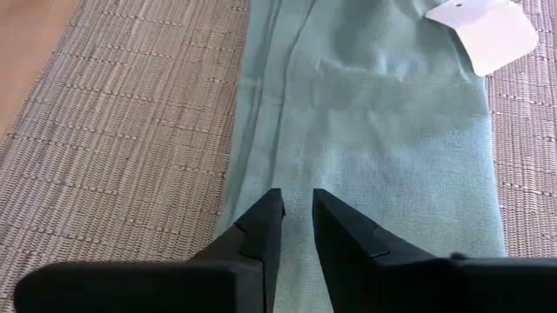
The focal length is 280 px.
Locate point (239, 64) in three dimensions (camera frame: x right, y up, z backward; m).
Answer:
(-0.023, 0.055, -0.168)

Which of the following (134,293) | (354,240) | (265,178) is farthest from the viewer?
(265,178)

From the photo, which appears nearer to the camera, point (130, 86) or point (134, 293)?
point (134, 293)

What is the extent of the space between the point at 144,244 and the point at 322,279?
3.39 inches

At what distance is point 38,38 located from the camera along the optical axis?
0.17 m

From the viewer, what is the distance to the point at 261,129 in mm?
144

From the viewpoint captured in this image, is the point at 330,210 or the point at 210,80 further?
the point at 210,80

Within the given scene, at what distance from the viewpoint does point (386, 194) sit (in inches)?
5.20

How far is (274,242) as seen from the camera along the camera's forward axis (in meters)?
0.08

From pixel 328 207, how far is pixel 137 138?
0.384ft

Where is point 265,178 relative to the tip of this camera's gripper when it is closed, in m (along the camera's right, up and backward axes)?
(-0.016, 0.008, -0.026)

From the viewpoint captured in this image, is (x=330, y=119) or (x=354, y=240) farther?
(x=330, y=119)

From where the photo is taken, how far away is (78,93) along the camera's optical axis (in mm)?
162

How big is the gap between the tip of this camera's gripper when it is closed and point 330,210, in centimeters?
2.5

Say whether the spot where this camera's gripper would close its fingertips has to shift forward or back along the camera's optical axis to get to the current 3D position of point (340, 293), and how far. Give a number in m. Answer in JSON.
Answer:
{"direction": "back", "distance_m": 0.034}

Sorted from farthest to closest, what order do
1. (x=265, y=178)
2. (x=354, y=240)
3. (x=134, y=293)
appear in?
(x=265, y=178) → (x=354, y=240) → (x=134, y=293)

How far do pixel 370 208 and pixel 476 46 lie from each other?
0.11m

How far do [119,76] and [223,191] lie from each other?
9.4 centimetres

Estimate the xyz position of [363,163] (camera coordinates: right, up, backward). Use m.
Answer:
(0.041, -0.003, -0.136)

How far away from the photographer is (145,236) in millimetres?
139

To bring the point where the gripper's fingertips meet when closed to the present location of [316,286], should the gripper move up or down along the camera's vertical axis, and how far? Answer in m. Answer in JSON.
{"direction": "down", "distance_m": 0.037}

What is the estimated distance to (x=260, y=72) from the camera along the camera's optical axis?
15.5 centimetres

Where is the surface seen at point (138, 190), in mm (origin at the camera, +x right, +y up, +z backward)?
(-72, -17, -146)

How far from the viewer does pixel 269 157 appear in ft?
0.45

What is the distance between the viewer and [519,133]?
158 millimetres

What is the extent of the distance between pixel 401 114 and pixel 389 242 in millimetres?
97

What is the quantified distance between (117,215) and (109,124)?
0.167 ft
